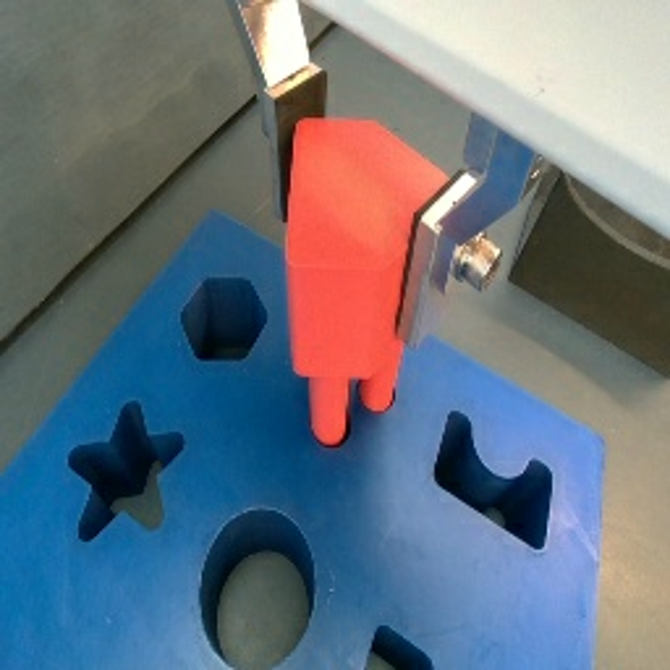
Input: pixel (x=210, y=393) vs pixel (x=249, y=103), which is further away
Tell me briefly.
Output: Pixel (x=249, y=103), by depth.
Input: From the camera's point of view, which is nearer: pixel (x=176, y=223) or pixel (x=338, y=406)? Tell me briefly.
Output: Pixel (x=338, y=406) is nearer.
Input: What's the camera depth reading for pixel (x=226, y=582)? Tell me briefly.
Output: Its depth is about 18.9 cm.
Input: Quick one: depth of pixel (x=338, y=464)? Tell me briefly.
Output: Around 18.1 cm.
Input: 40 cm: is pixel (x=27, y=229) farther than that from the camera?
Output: no
